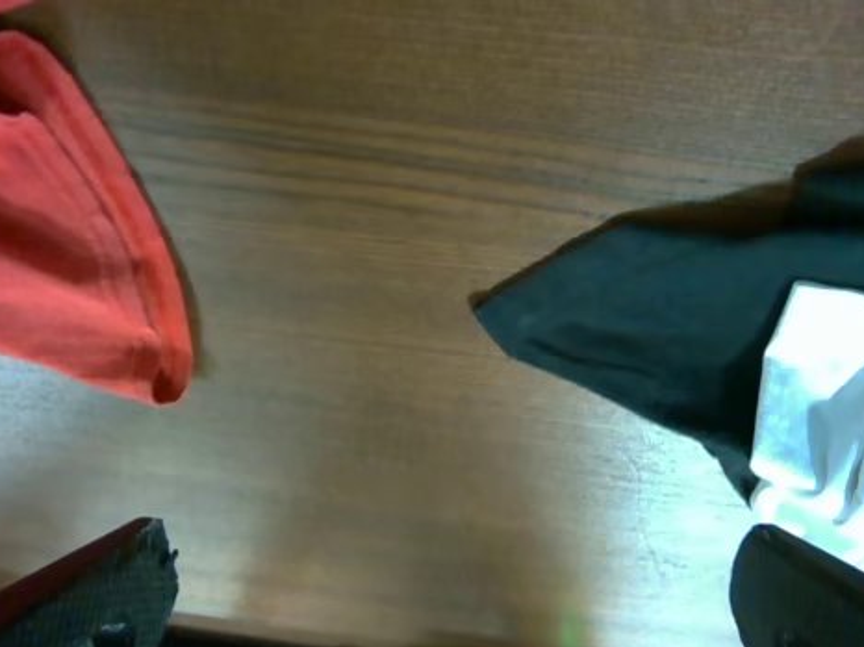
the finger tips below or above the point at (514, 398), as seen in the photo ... below
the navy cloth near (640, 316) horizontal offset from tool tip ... right by 82 millimeters
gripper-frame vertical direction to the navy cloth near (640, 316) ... down
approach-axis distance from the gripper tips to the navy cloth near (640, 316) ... 175 millimeters
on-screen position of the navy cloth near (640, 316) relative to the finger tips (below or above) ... above
